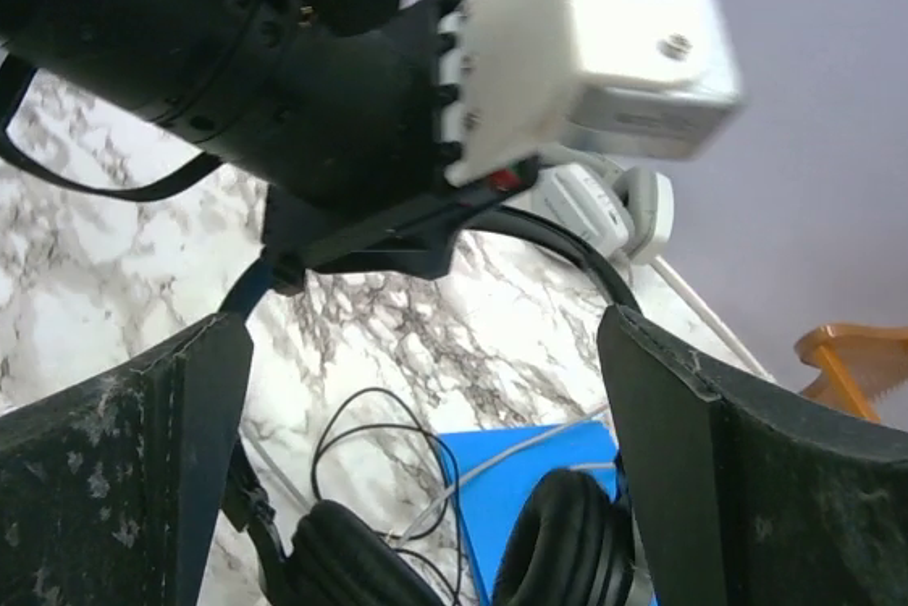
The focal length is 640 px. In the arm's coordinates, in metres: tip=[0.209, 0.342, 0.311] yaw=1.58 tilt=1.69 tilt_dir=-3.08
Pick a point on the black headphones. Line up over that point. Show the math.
Black headphones: at (567, 566)
Spot straight below the gripper: (312, 518)
Error right in the image ≈ 0.069 m
Error up in the image ≈ -0.025 m
Image right, in the arm's axes = (cos(yaw), sin(yaw)) = (cos(1.58), sin(1.58)) = (-0.009, 1.000)
Image up, in the arm's axes = (-sin(yaw), cos(yaw)) = (-1.000, -0.009)
Move = error right × image right + error up × image up = 0.069 × (-0.009, 1.000) + (-0.025) × (-1.000, -0.009) = (0.024, 0.069) m
Goal = tip + move = (0.209, 0.342) + (0.024, 0.069) = (0.233, 0.411) m
Distance to move = √(0.024² + 0.069²) = 0.073 m
Already lined up (within 0.02 m)? 0.073 ≥ 0.02, so no
